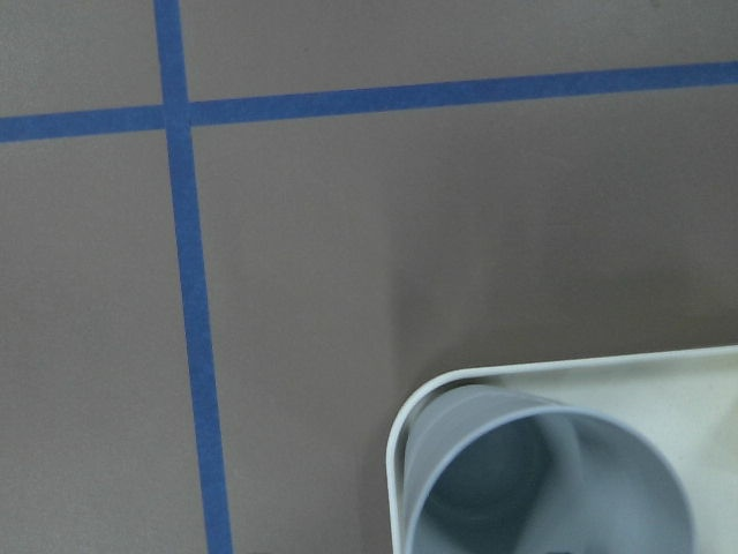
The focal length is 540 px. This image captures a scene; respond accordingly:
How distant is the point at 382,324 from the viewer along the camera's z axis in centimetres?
22.1

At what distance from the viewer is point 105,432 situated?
21.4cm

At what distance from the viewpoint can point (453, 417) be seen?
0.605ft

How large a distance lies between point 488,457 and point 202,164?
6.54 inches

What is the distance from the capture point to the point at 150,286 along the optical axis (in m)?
0.21

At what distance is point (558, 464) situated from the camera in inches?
8.12

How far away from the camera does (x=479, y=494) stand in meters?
0.22

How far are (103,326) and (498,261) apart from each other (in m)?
0.16

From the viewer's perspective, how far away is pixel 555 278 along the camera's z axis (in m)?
0.23

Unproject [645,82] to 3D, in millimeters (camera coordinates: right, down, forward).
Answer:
(118, -84, 228)

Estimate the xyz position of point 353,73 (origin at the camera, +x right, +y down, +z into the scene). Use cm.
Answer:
(-0.7, -8.5, 22.0)

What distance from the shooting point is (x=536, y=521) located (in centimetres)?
20.4

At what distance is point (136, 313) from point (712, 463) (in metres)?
0.25

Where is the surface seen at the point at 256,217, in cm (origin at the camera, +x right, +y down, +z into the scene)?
(-4.6, -2.5, 21.8)

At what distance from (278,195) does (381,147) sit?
4.7 centimetres

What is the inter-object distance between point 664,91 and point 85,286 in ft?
0.83

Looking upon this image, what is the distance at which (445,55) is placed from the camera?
22.3 centimetres

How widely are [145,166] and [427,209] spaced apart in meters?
0.12
